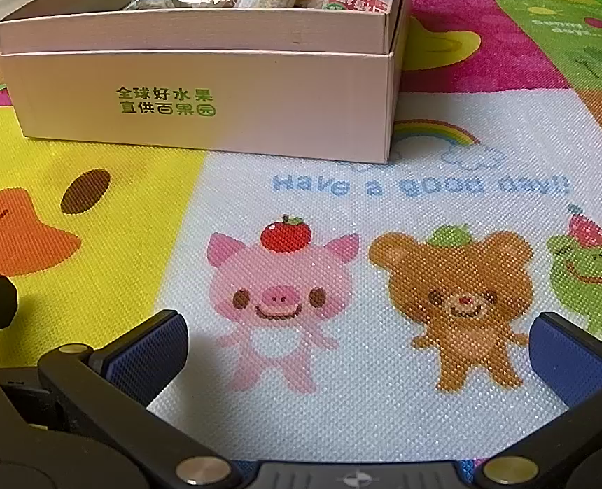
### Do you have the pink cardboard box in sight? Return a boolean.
True

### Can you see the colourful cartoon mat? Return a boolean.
True

